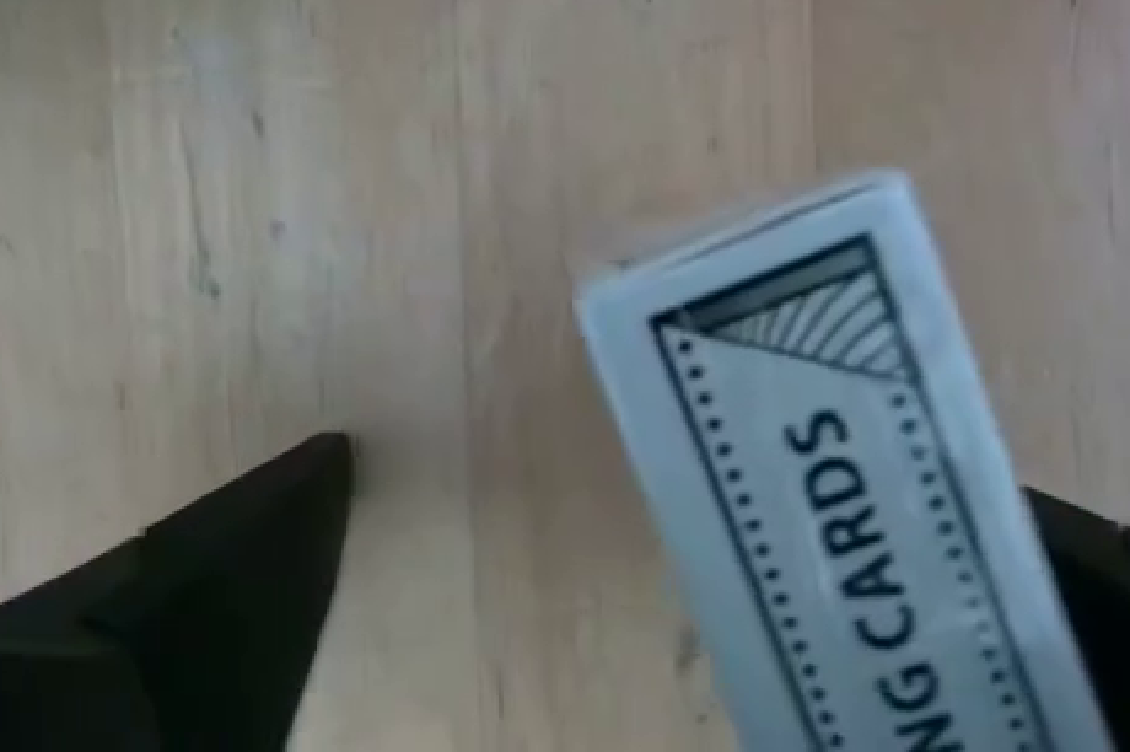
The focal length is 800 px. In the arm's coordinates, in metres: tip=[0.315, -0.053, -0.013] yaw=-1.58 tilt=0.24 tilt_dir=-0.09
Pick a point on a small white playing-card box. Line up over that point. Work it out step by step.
Small white playing-card box: at (836, 480)
Where the gripper would land: (593, 456)
Gap right in the image ≈ 0.011 m
Gap up in the image ≈ 0.013 m, after correcting for the viewing angle (in raw pixels, the point is below the landing spot)
Image right, in the arm's axes = (cos(yaw), sin(yaw)) = (cos(-1.58), sin(-1.58)) = (-0.009, -1.000)
Image up, in the arm's axes = (-sin(yaw), cos(yaw)) = (1.000, -0.009)
Move = gap right × image right + gap up × image up = 0.011 × (-0.009, -1.000) + 0.013 × (1.000, -0.009) = (0.013, -0.011) m
Target = tip + move = (0.315, -0.053) + (0.013, -0.011) = (0.328, -0.064) m
Distance to move = √(0.013² + (-0.011)²) = 0.017 m
Lined up already (within 0.02 m)? 0.017 < 0.02, so yes
